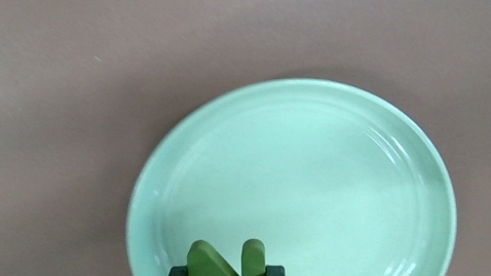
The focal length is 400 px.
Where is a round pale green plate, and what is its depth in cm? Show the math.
Pixel: (310, 166)
Opposite edges: (140, 178), (455, 222)
Size in the image = sqrt((455 - 140)^2 + (222 - 178)^2) = 318 px
Physical size: about 18.9 cm
Distance from the camera = focal length * physical size / size in the image = 400 * 18.9 / 318 = 23.8 cm
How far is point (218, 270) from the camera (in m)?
0.147
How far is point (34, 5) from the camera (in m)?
0.221
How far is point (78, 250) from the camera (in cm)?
26.3
